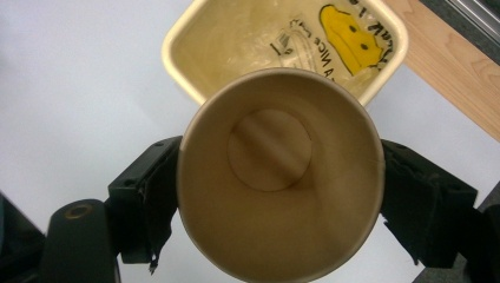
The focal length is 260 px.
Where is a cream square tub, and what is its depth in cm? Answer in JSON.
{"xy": [195, 71], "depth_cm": 25.5}
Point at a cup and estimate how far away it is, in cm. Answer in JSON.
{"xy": [277, 177], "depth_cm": 16.0}
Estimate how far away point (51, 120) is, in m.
0.35
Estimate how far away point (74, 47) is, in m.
0.35
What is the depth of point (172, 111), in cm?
34.9
